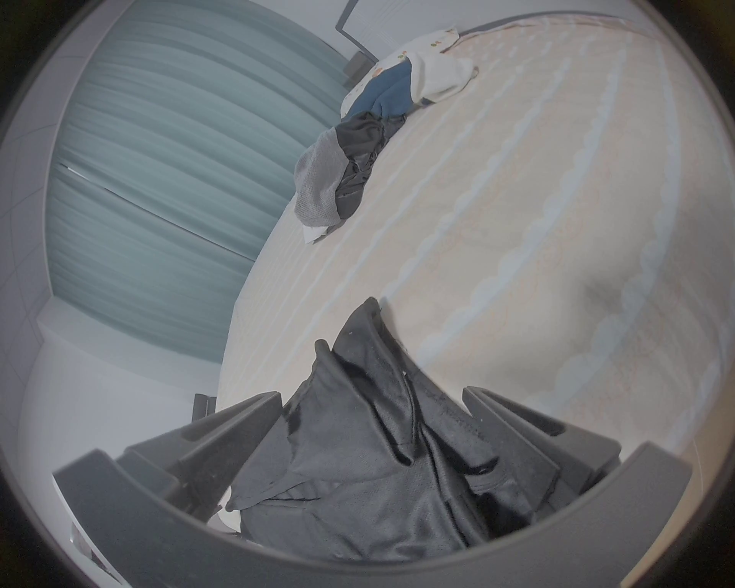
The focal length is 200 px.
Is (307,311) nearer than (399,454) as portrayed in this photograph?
No

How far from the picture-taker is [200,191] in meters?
1.073

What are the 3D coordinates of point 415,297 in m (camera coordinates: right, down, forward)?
(0.042, 0.002, 0.170)

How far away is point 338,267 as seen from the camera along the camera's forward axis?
0.966 feet

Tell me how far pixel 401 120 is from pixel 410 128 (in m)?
0.064

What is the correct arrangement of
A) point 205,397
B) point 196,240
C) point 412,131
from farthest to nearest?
point 205,397 → point 196,240 → point 412,131

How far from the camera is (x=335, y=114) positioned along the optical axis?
110.7 centimetres

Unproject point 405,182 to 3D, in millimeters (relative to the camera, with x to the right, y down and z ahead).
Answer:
(52, -152, 245)

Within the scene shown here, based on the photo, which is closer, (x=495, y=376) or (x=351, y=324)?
(x=495, y=376)

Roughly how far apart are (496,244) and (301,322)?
0.966 feet

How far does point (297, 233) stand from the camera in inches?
22.94

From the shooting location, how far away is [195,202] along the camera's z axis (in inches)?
43.28

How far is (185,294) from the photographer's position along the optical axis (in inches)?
57.87

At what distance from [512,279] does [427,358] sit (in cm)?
8.2

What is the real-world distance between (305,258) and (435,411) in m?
0.387

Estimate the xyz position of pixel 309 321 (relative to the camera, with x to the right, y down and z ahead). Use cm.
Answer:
(-8.9, 4.1, 30.0)

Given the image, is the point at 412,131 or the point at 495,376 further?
the point at 412,131

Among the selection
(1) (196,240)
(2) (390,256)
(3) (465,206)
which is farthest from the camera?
(1) (196,240)

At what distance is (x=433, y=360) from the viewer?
0.449ft

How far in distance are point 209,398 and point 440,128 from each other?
291.1 centimetres

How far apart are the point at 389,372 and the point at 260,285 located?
76.7cm

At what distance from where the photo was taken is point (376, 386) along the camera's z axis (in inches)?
5.79

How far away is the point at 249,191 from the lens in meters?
1.223
